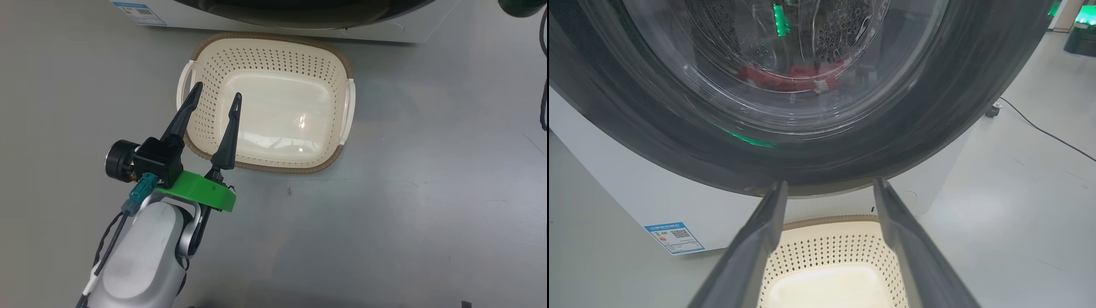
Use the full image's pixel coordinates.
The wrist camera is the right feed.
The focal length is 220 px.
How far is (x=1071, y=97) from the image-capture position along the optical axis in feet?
3.500

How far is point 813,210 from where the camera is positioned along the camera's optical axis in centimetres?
39.8

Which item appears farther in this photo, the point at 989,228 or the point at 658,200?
the point at 989,228

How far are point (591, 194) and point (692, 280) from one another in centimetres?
43.2

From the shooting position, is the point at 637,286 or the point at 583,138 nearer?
the point at 583,138

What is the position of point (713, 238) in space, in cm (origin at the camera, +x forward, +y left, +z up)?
(40.7, 19.8, -15.5)

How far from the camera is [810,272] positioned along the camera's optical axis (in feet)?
1.359

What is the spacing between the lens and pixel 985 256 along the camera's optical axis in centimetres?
45.3

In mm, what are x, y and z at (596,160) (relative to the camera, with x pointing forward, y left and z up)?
(260, 275, -8)

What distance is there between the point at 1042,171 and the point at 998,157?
0.426ft

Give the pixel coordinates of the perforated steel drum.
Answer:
(845, 29)

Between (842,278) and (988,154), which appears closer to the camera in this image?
(842,278)

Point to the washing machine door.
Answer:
[652, 124]

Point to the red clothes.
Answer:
(791,79)

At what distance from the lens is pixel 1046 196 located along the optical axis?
1.911 feet

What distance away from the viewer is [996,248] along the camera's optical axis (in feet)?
1.534

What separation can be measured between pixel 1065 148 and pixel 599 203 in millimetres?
1481

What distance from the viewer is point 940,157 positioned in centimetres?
36.8

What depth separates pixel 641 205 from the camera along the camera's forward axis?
1.056 ft

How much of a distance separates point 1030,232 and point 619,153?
31.48 inches
